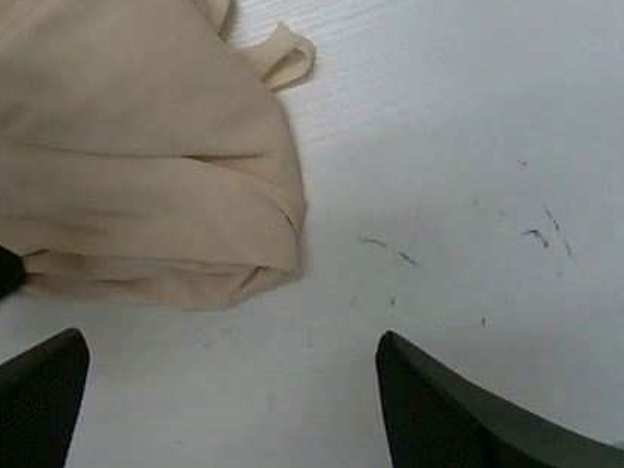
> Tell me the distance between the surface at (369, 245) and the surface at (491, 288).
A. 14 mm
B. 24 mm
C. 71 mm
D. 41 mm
C.
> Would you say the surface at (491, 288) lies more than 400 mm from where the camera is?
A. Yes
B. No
B.
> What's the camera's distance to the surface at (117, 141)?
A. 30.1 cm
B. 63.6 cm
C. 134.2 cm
A.
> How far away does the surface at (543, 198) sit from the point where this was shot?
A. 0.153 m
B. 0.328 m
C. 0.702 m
B.
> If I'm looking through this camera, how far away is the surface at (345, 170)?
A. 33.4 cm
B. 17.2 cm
A.
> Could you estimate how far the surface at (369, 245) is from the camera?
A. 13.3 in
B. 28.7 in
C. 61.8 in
A.
